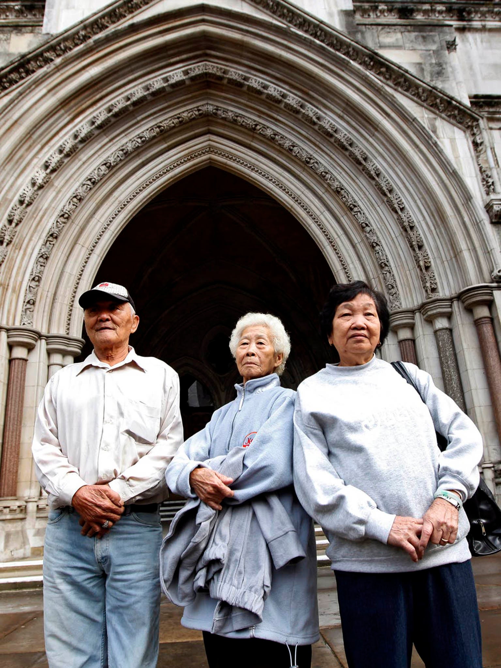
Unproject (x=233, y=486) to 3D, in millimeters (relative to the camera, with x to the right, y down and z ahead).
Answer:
(-50, 451, 1434)

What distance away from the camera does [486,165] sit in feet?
19.8

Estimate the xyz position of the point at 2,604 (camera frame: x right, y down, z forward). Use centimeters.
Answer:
(-177, 193, 345)

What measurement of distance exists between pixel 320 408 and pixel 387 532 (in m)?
0.37

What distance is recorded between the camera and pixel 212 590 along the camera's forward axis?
1371mm

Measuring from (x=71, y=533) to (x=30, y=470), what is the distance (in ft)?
14.5

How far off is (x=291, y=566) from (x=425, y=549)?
1.27 feet

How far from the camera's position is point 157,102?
22.4 feet

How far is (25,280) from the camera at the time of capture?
589 centimetres

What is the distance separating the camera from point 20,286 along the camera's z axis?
19.3ft

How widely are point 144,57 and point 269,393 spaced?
643 cm

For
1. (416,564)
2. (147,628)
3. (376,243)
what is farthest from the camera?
(376,243)

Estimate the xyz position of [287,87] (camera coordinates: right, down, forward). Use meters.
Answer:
(0.51, -3.44, 6.74)

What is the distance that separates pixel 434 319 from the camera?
5.88 m

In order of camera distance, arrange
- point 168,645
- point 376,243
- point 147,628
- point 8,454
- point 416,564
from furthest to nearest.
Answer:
1. point 376,243
2. point 8,454
3. point 168,645
4. point 147,628
5. point 416,564

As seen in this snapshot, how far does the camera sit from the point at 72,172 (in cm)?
641

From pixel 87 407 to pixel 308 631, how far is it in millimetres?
989

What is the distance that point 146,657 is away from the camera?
5.06ft

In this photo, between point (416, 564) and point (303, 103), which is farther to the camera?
point (303, 103)

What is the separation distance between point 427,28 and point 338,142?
2.04m

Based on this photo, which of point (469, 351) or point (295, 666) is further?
point (469, 351)

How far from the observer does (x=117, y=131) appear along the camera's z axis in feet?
21.8

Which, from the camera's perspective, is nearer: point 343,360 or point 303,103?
point 343,360
